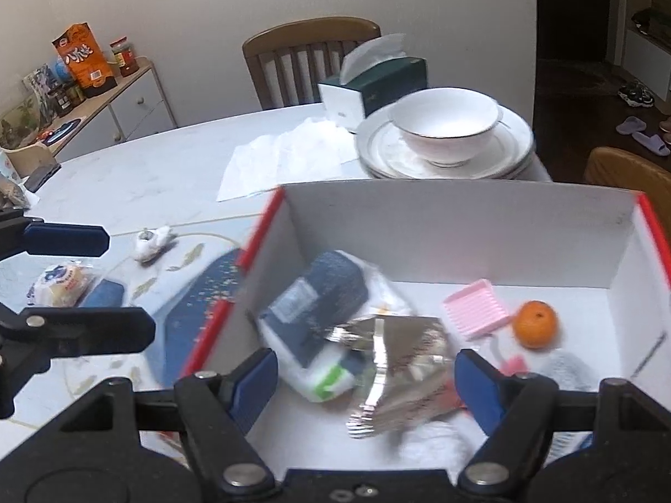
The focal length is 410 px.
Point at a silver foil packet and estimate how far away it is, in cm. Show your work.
Location: (405, 385)
Opposite edges: (382, 315), (407, 426)
Span in pixels = √((407 − 382)² + (426 − 315)²) = 114 px
Real span ≈ 7.5 cm
Distance from the camera = focal length × real span / span in pixels = 410 × 7.5 / 114 = 27.0 cm
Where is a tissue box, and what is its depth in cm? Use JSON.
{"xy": [396, 79], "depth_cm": 54.9}
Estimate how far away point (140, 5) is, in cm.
103.6
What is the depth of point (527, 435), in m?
0.07
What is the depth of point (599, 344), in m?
0.29
